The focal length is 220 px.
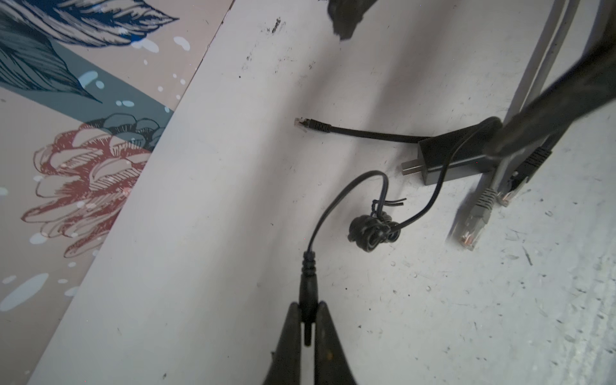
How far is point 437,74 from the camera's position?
0.684ft

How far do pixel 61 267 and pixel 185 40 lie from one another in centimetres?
44.3

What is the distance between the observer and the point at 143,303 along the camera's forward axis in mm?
297

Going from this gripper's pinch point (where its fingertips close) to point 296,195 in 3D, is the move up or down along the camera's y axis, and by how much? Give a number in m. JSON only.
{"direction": "up", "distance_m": 0.043}

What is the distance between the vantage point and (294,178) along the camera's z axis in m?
0.246

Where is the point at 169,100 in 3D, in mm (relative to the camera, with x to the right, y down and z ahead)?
(-266, -158, 422)

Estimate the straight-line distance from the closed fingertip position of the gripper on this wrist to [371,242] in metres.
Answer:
0.083

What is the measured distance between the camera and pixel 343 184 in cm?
21.9

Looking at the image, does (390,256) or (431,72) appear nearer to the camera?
(390,256)

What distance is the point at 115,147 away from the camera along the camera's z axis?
385 mm

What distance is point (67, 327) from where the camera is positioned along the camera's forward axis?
0.358m

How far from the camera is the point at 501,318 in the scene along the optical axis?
146 mm

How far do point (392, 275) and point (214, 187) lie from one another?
0.790ft

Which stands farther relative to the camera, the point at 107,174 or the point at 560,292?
the point at 107,174

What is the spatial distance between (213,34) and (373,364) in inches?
21.85

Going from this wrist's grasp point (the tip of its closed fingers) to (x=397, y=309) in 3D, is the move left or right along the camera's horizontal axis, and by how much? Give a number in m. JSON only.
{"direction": "right", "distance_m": 0.074}

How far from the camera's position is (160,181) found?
35.4cm

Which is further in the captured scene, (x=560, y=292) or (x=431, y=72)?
(x=431, y=72)

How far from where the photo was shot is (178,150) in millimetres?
357

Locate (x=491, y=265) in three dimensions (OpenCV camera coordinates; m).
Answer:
(0.133, 0.053, 0.155)

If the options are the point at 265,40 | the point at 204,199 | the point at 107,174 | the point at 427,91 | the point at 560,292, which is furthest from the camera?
the point at 107,174

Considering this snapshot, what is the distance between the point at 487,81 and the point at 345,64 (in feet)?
0.464

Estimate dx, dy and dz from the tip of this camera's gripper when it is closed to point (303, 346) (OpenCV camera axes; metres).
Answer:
(-0.002, 0.084, 0.102)

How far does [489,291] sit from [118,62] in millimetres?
545

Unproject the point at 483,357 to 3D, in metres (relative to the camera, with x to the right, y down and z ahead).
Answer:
(0.119, 0.106, 0.145)

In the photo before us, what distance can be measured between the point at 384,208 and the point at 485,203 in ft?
0.233

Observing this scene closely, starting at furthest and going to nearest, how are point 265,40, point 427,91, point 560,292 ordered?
point 265,40, point 427,91, point 560,292
